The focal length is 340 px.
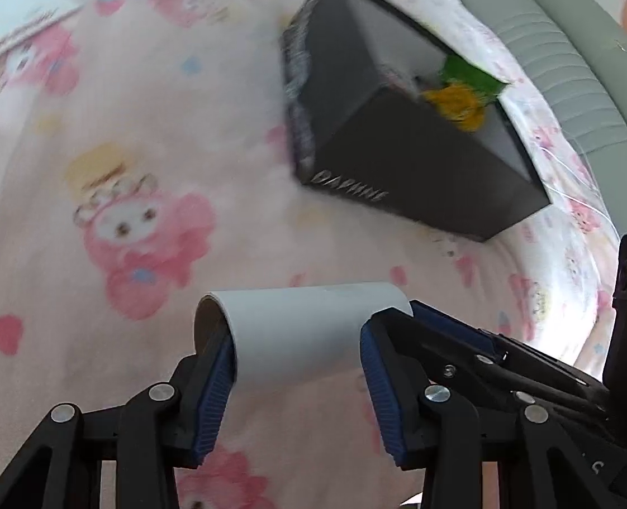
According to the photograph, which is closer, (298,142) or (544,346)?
(298,142)

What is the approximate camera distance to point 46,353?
11.2cm

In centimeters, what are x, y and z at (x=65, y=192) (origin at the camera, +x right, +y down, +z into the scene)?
(-12.9, -3.1, 14.3)

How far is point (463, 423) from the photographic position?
67mm

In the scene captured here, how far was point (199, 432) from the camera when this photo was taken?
0.069m

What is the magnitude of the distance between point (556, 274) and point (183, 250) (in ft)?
1.682

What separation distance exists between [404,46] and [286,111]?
237 mm

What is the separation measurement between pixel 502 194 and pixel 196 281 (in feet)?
1.004

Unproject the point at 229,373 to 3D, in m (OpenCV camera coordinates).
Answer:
(-0.026, 0.037, 0.101)

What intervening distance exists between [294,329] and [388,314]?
0.038 metres

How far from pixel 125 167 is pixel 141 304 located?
81 mm

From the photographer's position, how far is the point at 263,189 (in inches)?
9.08

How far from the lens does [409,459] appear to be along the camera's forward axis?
6.6cm

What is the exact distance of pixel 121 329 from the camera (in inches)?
5.56

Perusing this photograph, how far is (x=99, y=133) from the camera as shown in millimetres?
166

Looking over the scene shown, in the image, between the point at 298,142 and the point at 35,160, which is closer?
the point at 35,160

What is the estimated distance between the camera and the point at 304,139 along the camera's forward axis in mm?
258

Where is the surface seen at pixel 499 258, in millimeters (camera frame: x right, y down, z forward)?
(242, 7, 401)

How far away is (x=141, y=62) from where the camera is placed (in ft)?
0.652

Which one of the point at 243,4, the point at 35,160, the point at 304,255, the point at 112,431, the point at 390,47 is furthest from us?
the point at 390,47

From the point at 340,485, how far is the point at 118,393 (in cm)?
14.3

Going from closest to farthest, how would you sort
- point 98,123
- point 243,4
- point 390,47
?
point 98,123 < point 243,4 < point 390,47

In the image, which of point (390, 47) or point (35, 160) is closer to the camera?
point (35, 160)
